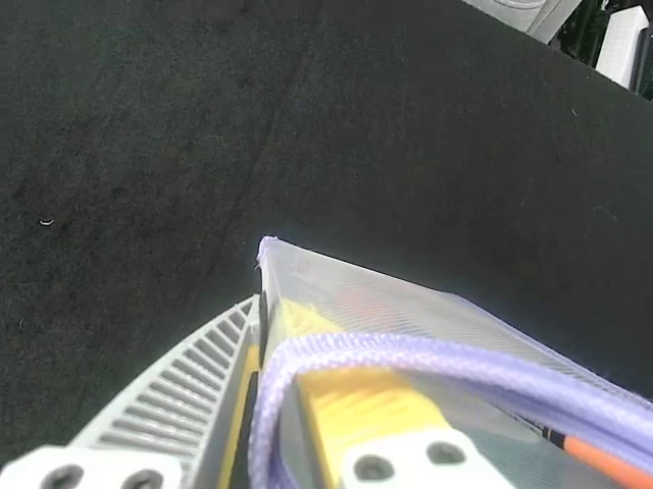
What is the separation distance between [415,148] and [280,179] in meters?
0.073

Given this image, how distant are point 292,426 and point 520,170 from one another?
20.7 cm

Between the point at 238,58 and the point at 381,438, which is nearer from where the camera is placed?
the point at 381,438

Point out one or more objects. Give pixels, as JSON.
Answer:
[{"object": "purple zip band", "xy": [428, 361]}]

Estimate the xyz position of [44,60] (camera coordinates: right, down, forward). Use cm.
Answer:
(-13.1, -8.6, 22.4)

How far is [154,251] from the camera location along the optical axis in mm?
229

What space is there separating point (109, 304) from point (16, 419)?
6.9 centimetres

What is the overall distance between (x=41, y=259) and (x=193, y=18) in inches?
5.47

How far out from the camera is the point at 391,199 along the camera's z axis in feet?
0.791

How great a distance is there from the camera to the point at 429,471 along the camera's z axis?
70 mm

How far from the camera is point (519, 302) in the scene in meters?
0.247

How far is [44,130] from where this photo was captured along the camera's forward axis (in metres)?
0.224

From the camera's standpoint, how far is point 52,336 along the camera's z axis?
224mm

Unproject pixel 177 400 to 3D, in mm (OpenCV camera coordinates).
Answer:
(-26, 30, 86)

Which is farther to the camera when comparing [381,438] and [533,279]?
[533,279]

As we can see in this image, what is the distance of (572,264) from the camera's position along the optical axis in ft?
0.821

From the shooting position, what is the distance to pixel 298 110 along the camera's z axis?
236 millimetres

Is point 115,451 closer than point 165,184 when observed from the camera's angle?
Yes
